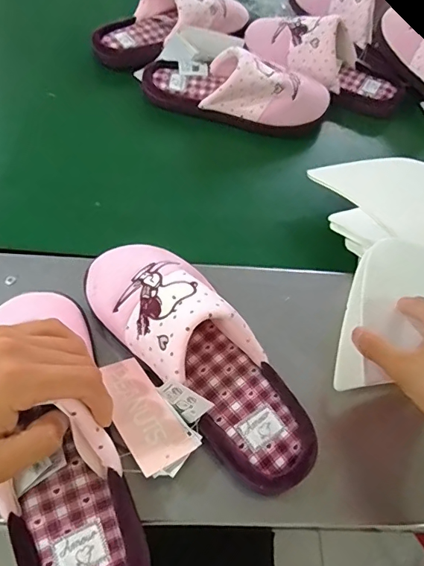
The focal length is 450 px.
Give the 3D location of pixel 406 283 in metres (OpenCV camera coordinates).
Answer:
(0.189, 0.000, 0.434)

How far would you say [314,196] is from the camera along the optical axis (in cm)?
56.3

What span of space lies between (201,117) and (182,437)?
428 millimetres

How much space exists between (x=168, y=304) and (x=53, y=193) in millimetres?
252

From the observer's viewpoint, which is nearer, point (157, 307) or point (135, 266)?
point (157, 307)

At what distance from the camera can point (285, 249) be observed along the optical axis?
1.761ft

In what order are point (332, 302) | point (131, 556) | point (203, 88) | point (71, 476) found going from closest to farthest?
point (131, 556) < point (71, 476) < point (332, 302) < point (203, 88)

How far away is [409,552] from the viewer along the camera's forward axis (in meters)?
0.94

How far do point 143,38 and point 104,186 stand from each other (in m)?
0.28

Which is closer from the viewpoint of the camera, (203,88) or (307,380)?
(307,380)

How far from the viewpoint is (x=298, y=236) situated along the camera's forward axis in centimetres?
54.2

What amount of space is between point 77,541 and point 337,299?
31.4cm

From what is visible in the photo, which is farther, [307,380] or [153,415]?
[307,380]

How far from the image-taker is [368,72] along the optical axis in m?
0.67

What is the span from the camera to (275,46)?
0.65 metres

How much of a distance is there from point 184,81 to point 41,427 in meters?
0.51

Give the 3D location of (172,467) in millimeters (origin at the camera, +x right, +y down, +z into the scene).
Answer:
(-29, 135, 324)

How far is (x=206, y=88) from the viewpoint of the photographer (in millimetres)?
612

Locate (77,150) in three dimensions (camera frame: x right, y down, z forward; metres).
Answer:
(-0.165, -0.163, 0.549)

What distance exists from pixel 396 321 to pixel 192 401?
20.7 cm

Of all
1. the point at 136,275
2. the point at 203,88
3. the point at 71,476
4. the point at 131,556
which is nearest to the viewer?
the point at 131,556

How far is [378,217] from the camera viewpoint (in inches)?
19.54

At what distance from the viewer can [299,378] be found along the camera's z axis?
41.4 cm
